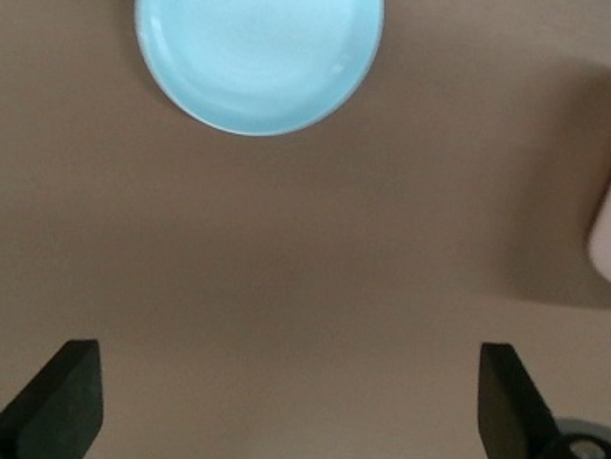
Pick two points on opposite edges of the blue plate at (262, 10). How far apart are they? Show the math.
Actual span: about 18.7 cm
Endpoints: (136, 10), (381, 10)
Span in the image = 381 - 136 = 245 px
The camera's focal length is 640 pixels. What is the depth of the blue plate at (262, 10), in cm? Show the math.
Distance from the camera = focal length * actual span / span in the image = 640 * 18.7 / 245 = 48.8 cm
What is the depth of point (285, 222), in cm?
56.1
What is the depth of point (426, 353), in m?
0.662
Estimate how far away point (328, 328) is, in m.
0.611
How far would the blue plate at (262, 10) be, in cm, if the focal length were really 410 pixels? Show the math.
Distance from the camera = focal length * actual span / span in the image = 410 * 18.7 / 245 = 31.3 cm
